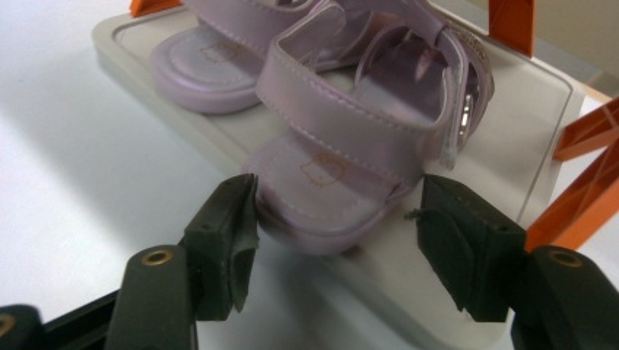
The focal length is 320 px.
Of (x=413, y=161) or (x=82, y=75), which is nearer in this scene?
(x=413, y=161)

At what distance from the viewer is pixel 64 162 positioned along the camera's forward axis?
0.434 ft

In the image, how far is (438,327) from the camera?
0.115m

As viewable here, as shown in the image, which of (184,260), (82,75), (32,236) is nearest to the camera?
(184,260)

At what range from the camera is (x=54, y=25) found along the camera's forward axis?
0.589 feet

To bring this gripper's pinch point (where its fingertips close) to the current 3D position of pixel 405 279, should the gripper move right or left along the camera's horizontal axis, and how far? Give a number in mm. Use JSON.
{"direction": "right", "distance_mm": 29}

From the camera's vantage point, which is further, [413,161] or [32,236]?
[32,236]

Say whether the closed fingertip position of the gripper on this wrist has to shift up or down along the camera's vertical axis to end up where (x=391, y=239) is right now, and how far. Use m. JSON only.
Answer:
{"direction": "down", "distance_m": 0.019}

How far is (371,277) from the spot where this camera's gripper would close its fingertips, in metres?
0.035

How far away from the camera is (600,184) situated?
11.5cm

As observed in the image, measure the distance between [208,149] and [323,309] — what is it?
0.275 feet

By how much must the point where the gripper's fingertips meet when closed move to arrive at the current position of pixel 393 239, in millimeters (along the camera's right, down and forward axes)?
(27, 19, 23)

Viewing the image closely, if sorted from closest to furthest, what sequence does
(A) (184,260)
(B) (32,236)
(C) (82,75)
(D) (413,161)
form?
(A) (184,260)
(D) (413,161)
(B) (32,236)
(C) (82,75)

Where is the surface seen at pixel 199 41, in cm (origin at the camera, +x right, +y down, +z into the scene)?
(-5.3, -6.6, 15.4)

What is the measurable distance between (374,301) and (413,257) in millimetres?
26

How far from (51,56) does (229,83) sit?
0.103 metres

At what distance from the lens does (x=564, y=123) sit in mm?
212

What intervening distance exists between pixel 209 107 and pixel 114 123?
0.048 m

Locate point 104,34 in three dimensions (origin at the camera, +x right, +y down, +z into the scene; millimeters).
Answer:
(-109, -76, 168)

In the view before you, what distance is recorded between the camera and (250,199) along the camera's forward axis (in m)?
0.089

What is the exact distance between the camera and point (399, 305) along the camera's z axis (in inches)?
4.57

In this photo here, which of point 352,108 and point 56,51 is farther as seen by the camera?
point 56,51

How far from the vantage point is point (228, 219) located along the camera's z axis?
2.79 inches

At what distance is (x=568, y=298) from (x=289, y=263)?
9.1 centimetres

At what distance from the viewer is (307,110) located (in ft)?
0.263

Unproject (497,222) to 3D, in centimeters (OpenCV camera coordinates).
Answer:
(4.2, 1.0, 7.1)

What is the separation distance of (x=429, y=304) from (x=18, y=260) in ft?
0.484
